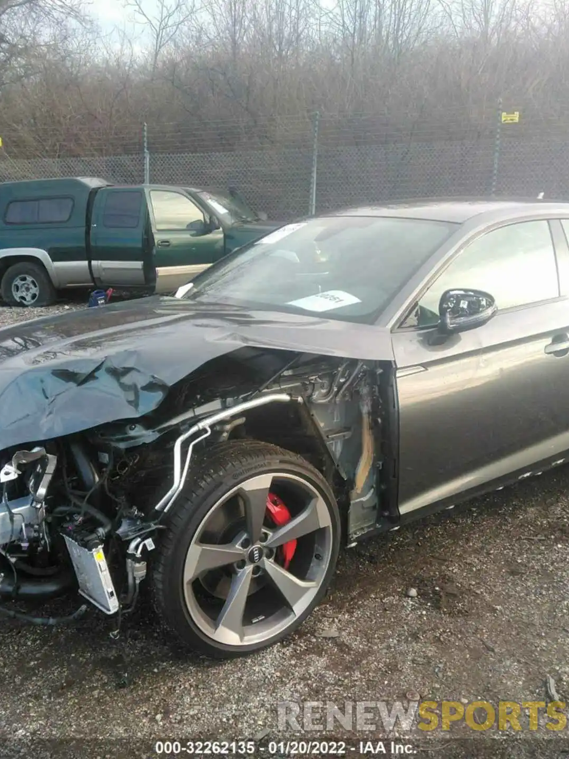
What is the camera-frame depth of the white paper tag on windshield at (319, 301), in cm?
310.5
